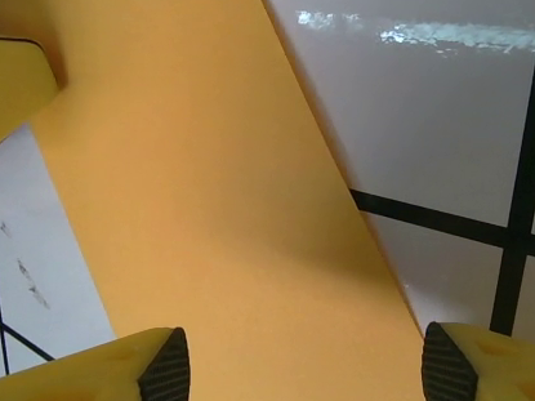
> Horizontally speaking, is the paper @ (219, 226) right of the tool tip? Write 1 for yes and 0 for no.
0
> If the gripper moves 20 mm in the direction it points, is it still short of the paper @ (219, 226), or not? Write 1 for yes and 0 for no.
1
